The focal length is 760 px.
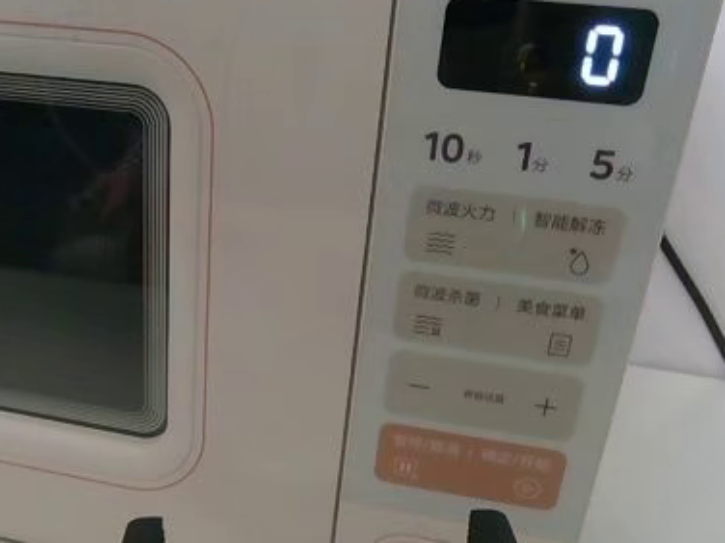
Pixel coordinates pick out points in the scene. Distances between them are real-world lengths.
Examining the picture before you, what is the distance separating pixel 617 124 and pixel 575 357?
0.069 meters

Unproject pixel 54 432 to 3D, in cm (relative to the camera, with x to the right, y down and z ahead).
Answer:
(-11.5, 6.0, 27.2)

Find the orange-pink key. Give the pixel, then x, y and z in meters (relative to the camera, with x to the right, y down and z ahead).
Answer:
(473, 461), at (0.035, 0.061, 0.248)

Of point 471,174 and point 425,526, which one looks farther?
point 425,526

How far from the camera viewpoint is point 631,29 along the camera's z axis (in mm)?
200

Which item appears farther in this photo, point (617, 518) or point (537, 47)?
point (617, 518)

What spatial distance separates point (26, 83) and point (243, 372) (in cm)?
11.5

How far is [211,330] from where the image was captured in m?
0.246

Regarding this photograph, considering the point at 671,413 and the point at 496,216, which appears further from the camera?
the point at 671,413

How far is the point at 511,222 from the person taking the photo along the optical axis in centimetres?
22.0

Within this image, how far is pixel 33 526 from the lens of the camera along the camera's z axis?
287mm

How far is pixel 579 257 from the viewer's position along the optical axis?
0.727ft

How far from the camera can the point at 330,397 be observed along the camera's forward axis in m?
0.248

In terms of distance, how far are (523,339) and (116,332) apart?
13.5cm

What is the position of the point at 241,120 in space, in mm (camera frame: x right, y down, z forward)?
(-35, -44, 220)

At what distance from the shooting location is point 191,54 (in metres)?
0.216

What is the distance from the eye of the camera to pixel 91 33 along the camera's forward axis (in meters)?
0.217

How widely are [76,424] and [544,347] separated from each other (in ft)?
0.553

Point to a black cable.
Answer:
[702,305]
